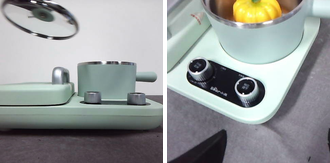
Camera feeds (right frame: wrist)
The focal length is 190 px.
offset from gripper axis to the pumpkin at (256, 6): left: 33 mm; up: 90 mm
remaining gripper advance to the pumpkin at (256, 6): 225 mm
